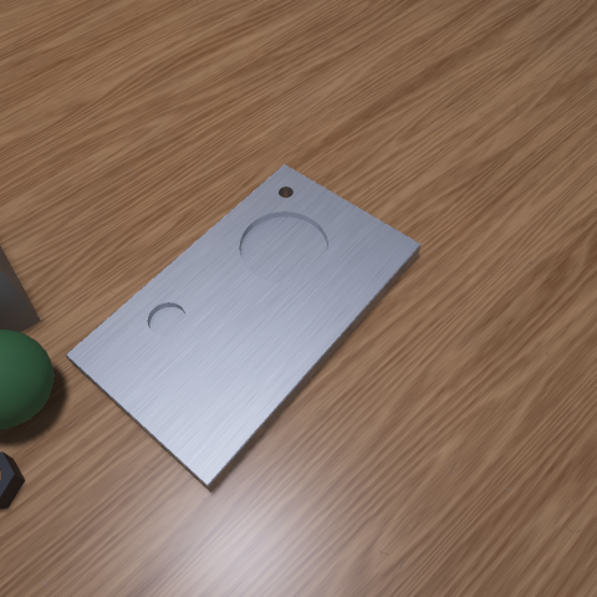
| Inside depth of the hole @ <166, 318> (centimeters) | 0.4 cm |
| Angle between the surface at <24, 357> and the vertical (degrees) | 41° |
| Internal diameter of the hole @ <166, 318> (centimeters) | 1.7 cm |
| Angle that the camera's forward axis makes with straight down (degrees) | 32° |
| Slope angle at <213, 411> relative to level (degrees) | 0° |
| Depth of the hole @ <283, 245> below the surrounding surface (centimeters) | 0.4 cm |
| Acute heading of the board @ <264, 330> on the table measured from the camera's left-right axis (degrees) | 51° |
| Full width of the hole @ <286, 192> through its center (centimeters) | 0.8 cm |
